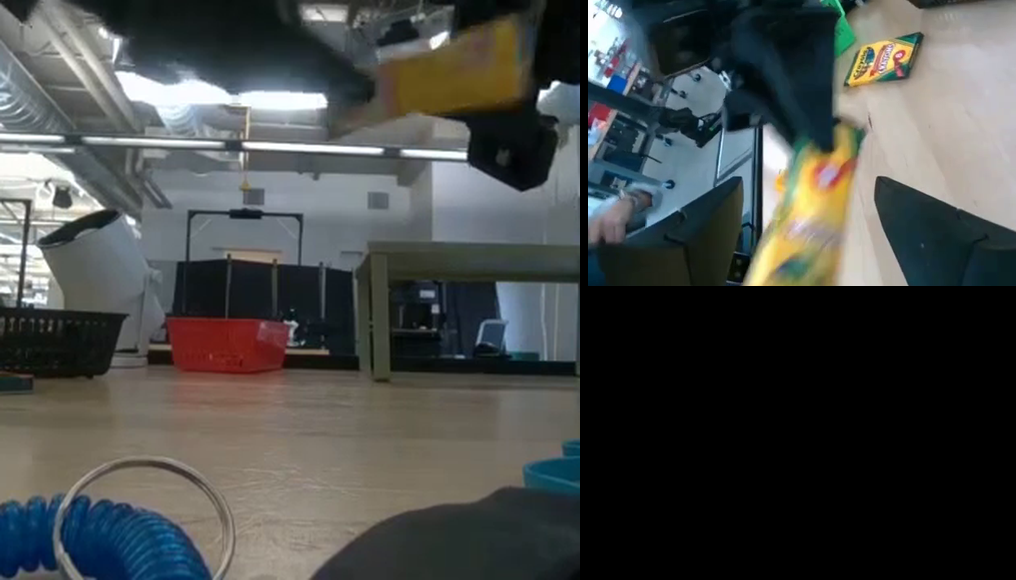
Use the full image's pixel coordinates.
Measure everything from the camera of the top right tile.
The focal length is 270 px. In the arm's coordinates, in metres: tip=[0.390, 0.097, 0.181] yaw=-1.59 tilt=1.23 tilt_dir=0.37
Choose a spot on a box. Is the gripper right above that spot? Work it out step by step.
Box: at (805, 218)
Spot straight below the gripper: (976, 274)
Gap right in the image ≈ -0.017 m
Gap up in the image ≈ -0.003 m
Image right, in the arm's axes = (cos(yaw), sin(yaw)) = (cos(-1.59), sin(-1.59)) = (-0.019, -1.000)
Image up, in the arm's axes = (-sin(yaw), cos(yaw)) = (1.000, -0.019)
Move = gap right * image right + gap up * image up = -0.017 * (-0.019, -1.000) + (-0.003) * (1.000, -0.019) = (-0.003, 0.017) m
Target = tip + move = (0.390, 0.097) + (-0.003, 0.017) = (0.387, 0.114) m
Length of the move = sqrt((-0.003)^2 + 0.017^2) = 0.017 m
Lined up (within 0.02 m)? 0.017 < 0.02, so yes
